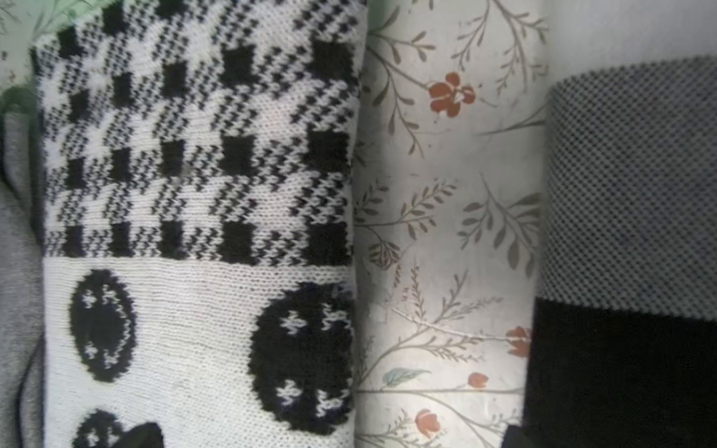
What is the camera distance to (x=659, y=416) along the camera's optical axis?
0.413 ft

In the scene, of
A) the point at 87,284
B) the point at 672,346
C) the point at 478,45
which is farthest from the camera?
the point at 87,284

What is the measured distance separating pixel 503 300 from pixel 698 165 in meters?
0.077

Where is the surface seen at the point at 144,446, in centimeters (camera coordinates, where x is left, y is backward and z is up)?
(5.4, -8.4, -5.2)

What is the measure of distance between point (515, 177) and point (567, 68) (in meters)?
0.041

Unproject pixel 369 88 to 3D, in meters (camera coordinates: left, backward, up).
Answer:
(-0.005, -0.189, 0.065)

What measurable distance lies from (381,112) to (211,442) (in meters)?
0.176

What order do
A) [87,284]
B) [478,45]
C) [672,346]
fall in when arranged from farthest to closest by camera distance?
[87,284], [478,45], [672,346]

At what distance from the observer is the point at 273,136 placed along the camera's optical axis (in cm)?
16.0

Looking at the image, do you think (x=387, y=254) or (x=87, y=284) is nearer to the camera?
(x=387, y=254)

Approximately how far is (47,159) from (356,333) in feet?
0.766

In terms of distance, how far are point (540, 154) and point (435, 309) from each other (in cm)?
7.7

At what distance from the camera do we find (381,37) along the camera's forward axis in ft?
0.611

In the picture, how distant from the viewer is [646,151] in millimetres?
128

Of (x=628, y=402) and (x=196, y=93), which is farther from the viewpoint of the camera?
(x=196, y=93)

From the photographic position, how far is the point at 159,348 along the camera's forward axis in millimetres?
187

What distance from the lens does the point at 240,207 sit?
0.166 metres

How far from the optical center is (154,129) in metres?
0.190

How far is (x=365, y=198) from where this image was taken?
0.188 metres

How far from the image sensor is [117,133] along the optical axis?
0.663ft

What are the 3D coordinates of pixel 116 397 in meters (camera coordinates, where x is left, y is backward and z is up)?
(0.147, -0.204, -0.098)

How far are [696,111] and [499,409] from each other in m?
0.125

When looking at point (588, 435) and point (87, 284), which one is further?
point (87, 284)
